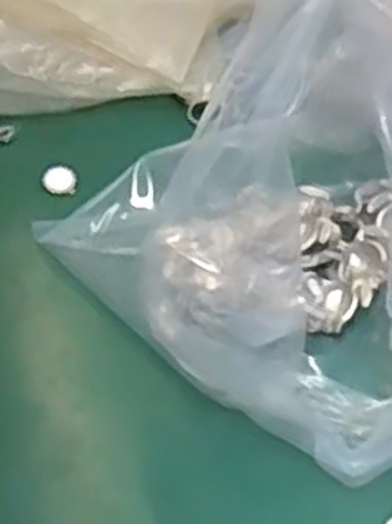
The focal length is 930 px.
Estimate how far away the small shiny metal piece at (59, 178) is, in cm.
62.5
